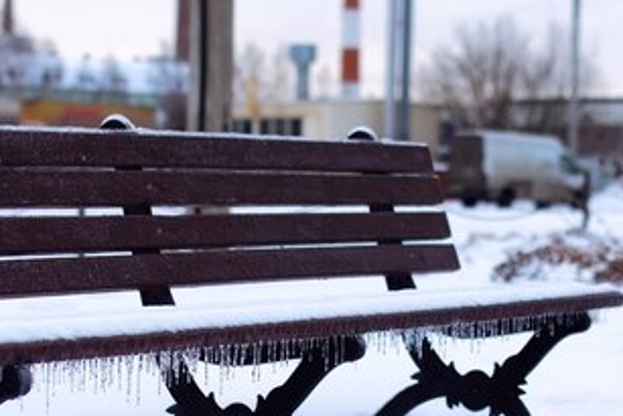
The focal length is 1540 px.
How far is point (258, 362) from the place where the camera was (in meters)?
3.53

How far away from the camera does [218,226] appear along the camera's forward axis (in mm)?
4213

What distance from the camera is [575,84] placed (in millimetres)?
36596

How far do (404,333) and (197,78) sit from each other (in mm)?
5752

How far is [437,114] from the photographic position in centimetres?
5075

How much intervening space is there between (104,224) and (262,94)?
5850cm

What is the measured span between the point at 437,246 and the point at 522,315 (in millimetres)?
929

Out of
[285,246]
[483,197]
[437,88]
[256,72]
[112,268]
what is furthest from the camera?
[256,72]

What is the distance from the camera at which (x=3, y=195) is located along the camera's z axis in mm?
3692

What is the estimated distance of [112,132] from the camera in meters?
3.97

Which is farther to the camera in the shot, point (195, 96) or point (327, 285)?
point (195, 96)

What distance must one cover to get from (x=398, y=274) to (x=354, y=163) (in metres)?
0.38

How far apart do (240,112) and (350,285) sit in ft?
145

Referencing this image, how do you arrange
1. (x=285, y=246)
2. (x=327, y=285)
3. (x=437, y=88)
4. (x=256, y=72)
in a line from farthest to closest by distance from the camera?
(x=256, y=72), (x=437, y=88), (x=327, y=285), (x=285, y=246)

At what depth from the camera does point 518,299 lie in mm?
4092

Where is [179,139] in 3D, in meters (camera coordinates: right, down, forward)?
(-0.35, -0.18, 4.16)

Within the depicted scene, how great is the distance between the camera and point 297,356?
3644 millimetres

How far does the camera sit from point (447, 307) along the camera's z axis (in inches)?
151

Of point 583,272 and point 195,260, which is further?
point 583,272

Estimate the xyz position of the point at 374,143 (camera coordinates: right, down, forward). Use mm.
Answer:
(196, -202, 4797)

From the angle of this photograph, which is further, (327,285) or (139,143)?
(327,285)

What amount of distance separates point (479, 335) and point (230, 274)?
70cm

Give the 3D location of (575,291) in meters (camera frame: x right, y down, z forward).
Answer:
(0.76, 0.24, 4.39)
